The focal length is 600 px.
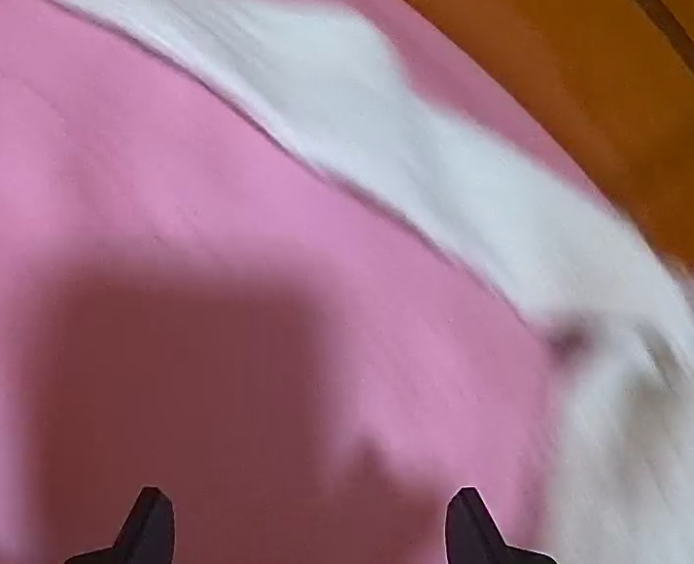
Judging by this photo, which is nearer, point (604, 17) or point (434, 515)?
point (434, 515)

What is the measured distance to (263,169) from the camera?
0.217m

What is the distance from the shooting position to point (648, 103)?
0.514 m

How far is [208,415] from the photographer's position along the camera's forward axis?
15.7 cm

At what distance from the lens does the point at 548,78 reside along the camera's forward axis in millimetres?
531

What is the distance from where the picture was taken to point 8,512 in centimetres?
11.2

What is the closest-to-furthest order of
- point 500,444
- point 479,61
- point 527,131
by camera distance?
1. point 500,444
2. point 527,131
3. point 479,61

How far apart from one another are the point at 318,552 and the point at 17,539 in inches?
3.28

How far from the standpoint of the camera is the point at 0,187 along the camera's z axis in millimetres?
148

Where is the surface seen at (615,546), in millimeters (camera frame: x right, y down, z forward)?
(124, 116, 231)

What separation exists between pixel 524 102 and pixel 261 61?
379 millimetres

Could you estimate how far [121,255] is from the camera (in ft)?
0.537

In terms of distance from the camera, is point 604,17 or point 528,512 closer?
point 528,512

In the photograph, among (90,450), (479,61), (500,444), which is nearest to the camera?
(90,450)

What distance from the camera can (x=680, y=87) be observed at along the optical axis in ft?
1.613

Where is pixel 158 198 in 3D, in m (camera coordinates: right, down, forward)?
(-0.059, -0.027, 0.181)

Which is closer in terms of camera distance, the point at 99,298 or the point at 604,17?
the point at 99,298

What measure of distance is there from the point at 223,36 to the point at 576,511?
0.840 feet

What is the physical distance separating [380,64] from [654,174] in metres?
0.387

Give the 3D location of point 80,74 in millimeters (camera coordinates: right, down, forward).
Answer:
(-91, -74, 184)

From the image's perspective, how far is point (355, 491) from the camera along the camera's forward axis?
17.5 centimetres

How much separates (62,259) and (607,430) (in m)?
0.252

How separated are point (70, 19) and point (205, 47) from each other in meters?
0.059
